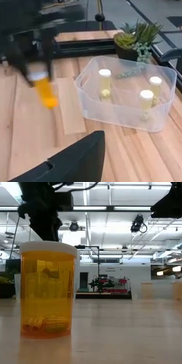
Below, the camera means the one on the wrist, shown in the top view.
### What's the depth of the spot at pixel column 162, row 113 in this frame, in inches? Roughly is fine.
~17in.

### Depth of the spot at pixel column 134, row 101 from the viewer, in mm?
~554mm.

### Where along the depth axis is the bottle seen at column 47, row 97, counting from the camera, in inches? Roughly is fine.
~16in.

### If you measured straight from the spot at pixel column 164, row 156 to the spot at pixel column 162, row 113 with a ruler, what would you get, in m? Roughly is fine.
~0.08m.

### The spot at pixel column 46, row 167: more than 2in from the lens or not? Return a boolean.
True

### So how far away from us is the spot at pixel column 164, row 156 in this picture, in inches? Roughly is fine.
~16in.

